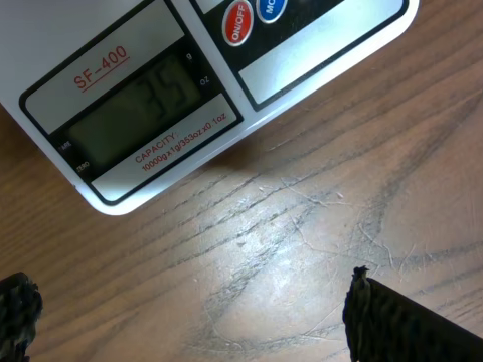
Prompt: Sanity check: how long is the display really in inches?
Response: Around 2.0 in, longest side.

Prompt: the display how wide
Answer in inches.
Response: Just about 0.8 in.

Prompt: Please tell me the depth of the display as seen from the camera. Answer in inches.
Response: Its depth is about 4.9 in.

